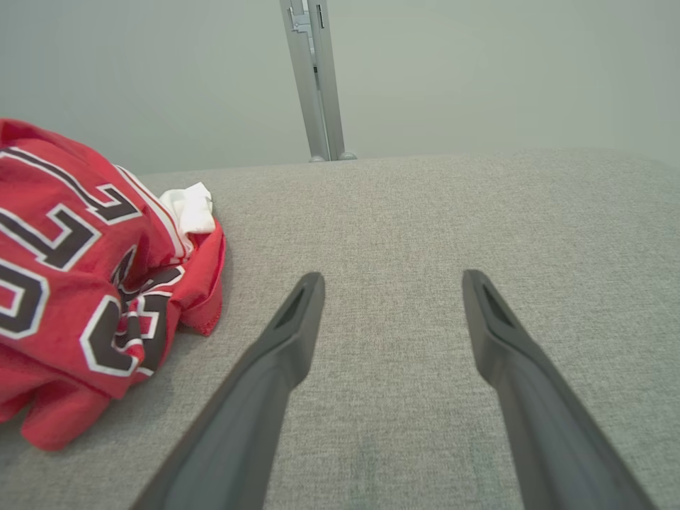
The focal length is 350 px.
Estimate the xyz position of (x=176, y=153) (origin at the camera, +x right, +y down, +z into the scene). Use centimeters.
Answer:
(-32.4, -20.3, 72.8)

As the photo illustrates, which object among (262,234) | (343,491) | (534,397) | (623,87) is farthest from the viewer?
(623,87)

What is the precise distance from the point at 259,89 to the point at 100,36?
26.7 centimetres

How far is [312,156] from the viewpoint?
718mm

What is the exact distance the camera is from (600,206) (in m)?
0.27

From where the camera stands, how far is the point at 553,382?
0.07 m

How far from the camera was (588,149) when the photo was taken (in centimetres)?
34.6

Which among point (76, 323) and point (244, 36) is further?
point (244, 36)

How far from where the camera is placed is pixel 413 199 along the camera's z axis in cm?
29.7

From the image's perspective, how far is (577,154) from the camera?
1.115ft

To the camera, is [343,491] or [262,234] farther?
[262,234]

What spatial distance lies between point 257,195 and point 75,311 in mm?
196

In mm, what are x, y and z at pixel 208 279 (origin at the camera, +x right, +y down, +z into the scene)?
(-76, 14, 213)

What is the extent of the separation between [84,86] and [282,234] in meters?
0.64

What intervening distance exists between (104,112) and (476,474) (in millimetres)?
822

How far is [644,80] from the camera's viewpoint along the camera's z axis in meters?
0.57

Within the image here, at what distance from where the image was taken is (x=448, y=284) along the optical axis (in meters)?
0.21

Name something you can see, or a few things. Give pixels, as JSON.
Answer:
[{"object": "garment", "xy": [33, 284]}]
